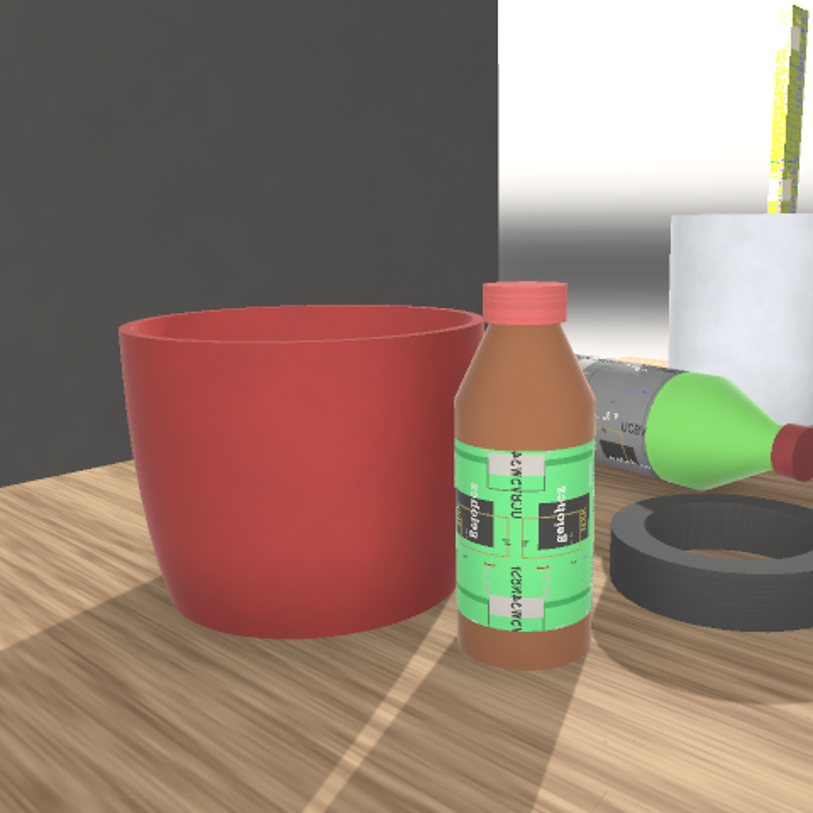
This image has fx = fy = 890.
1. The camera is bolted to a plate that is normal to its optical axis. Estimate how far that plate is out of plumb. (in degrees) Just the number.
11
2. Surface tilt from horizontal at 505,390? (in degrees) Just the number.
65
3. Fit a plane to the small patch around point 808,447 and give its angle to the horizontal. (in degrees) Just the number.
90
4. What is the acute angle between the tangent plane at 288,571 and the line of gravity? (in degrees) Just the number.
10
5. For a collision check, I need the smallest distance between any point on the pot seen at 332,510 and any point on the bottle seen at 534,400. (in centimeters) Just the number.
1.0
